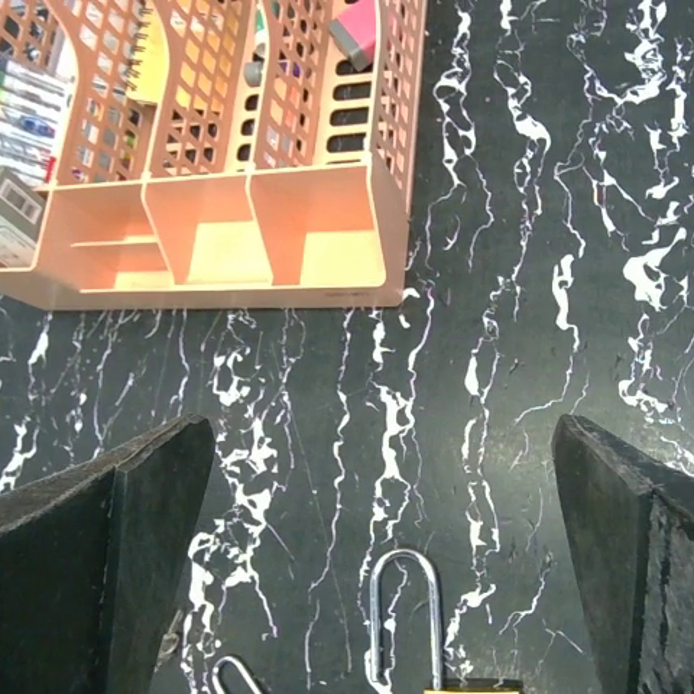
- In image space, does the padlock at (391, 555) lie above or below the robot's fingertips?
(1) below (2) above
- 1
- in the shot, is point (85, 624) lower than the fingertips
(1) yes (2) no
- 1
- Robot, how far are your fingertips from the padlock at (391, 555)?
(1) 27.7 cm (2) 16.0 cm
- 1
